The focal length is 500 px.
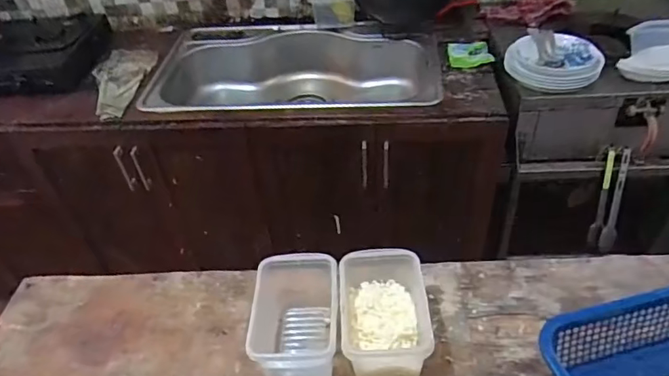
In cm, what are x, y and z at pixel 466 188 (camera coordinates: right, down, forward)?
(35.3, 0.1, 134.2)

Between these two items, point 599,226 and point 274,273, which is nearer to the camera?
point 274,273

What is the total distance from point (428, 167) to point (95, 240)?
3.450 feet

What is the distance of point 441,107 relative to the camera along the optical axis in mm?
1259

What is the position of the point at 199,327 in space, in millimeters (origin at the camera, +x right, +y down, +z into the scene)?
(-194, 201, 721)

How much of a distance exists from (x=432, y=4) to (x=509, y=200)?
623mm

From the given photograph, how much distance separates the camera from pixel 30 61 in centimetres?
151.1

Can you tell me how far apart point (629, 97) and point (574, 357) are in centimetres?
83.8

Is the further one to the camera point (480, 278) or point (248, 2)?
point (248, 2)

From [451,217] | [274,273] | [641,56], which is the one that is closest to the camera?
[274,273]

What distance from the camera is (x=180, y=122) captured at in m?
1.321

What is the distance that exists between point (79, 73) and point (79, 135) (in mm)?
312

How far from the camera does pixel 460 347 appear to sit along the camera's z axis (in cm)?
66.2

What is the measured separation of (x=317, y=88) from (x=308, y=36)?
0.169m

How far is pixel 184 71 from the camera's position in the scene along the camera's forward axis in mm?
1604

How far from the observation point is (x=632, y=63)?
1.194 m

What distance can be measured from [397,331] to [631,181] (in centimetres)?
113.0

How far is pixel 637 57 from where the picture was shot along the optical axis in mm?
1189

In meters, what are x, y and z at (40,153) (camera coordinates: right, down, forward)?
(-0.835, -0.098, 1.422)

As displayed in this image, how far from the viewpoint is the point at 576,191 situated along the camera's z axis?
1.317 metres

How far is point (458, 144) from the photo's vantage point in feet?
4.112

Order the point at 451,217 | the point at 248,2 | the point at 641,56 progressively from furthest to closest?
the point at 248,2
the point at 451,217
the point at 641,56
